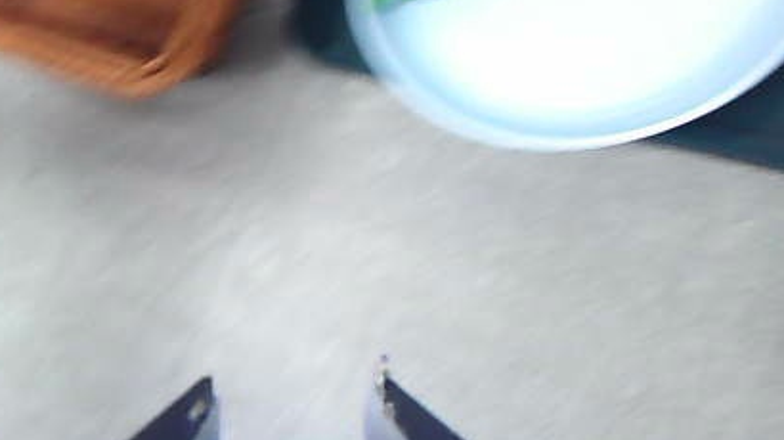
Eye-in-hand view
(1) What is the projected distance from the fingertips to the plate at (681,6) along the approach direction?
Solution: Approximately 10.1 in
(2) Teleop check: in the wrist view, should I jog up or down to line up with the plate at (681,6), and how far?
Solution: Up by 1.2 in
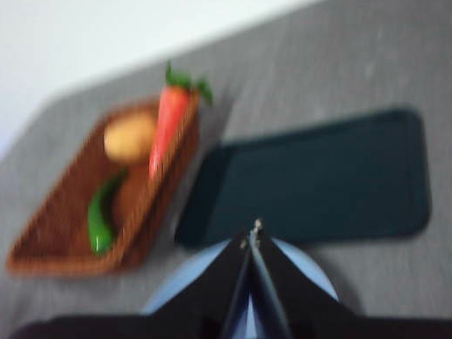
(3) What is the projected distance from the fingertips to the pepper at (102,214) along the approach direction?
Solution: Approximately 12.5 in
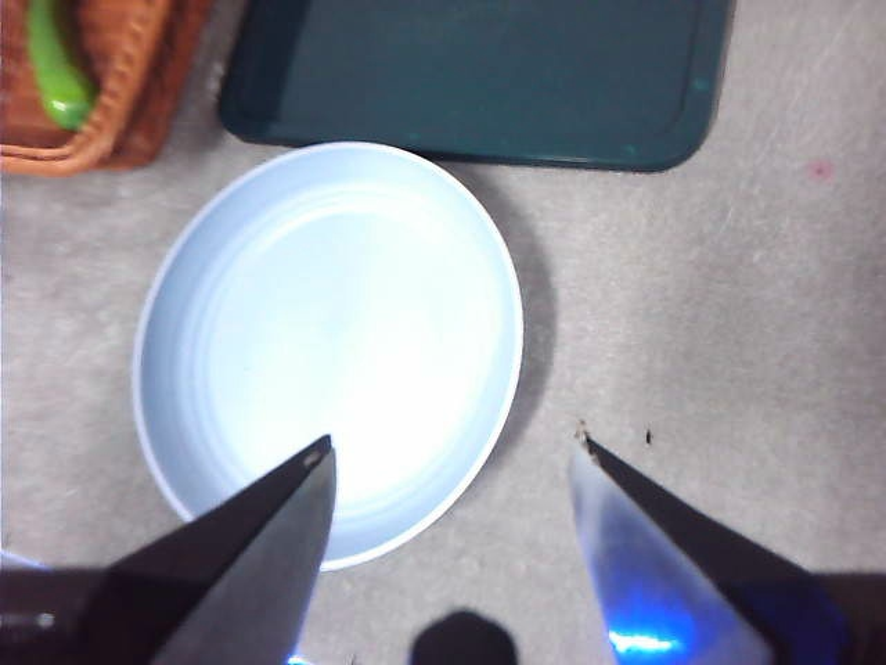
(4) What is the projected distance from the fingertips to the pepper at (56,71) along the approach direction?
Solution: Approximately 10.8 in
